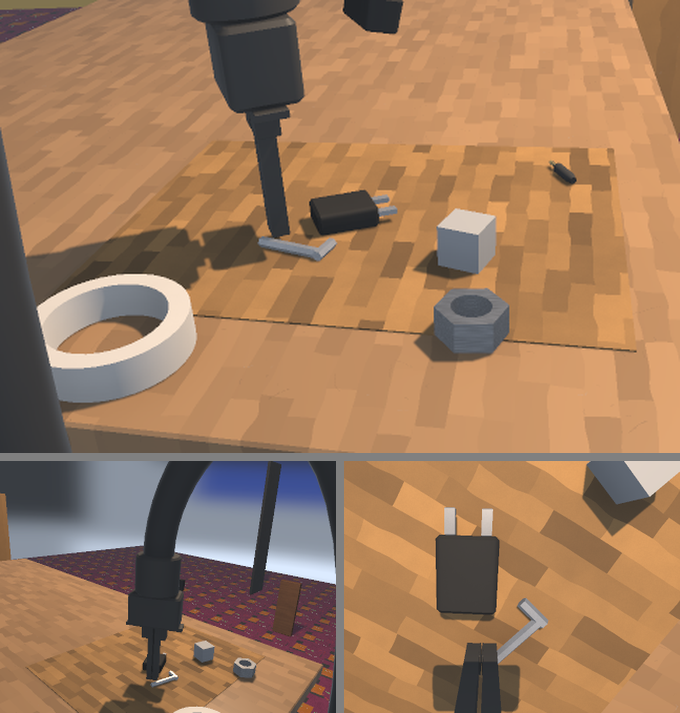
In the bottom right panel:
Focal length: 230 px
So how far away from us is the plug at (467, 568) in this picture?
A: 83 mm
B: 350 mm
C: 216 mm
D: 134 mm
D
So how far away from us is the hex key at (525, 631) in this picture?
A: 285 mm
B: 158 mm
B
The surface at (605, 554) is how far from the camera?
A: 158 mm
B: 77 mm
C: 326 mm
D: 37 mm
A
From where this photo was taken, how far away is the surface at (520, 522)?
A: 148 mm
B: 79 mm
A
